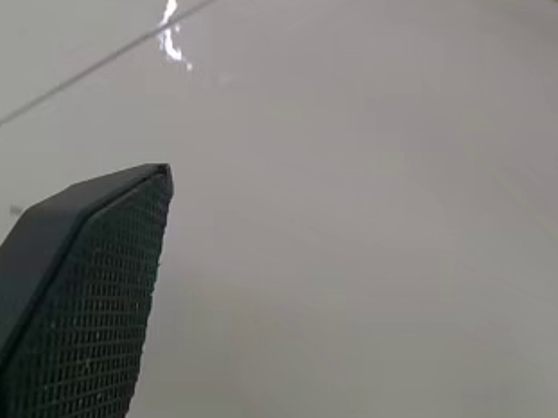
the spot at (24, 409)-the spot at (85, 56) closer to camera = The spot at (24, 409)
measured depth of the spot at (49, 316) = 6.7 centimetres
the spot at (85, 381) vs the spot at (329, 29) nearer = The spot at (85, 381)
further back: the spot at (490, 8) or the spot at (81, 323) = The spot at (490, 8)
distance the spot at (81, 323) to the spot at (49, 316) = 0.7 centimetres
